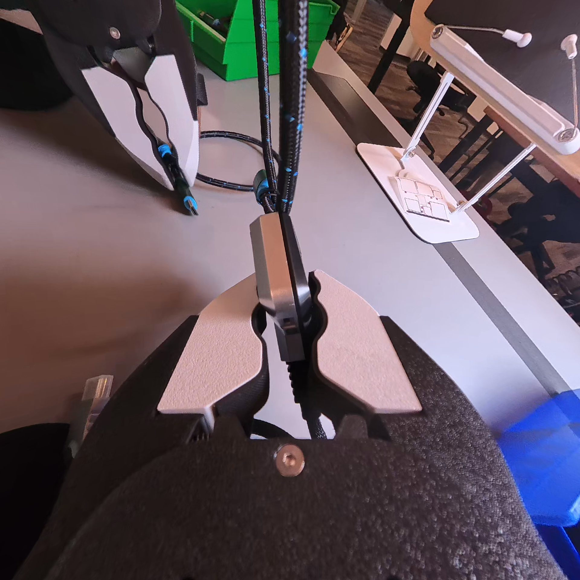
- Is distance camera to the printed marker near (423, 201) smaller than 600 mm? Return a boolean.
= True
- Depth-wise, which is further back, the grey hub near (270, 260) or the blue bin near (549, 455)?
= blue bin
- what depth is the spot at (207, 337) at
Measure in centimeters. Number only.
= 8.5
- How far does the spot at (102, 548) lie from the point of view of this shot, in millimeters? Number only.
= 39
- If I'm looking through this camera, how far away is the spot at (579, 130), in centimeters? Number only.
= 23.6
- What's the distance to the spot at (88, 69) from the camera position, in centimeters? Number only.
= 17.1
